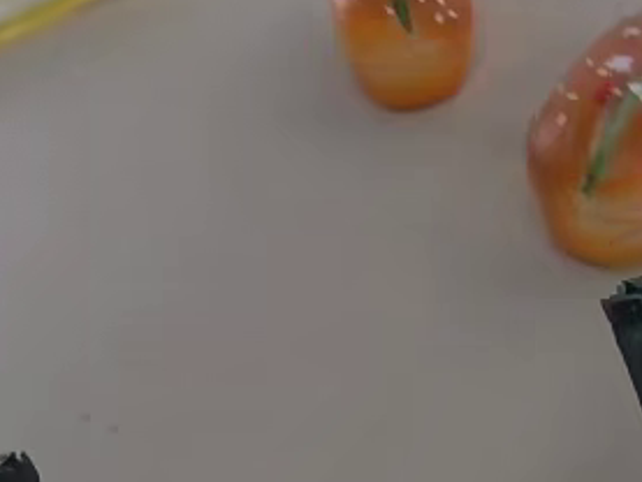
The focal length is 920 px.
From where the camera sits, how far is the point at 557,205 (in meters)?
0.227

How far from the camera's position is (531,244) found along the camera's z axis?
24.4 centimetres

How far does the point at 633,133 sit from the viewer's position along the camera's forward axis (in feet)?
0.709

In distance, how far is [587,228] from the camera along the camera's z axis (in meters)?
0.223

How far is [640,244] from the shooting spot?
0.221 meters

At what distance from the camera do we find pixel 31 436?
0.737 feet
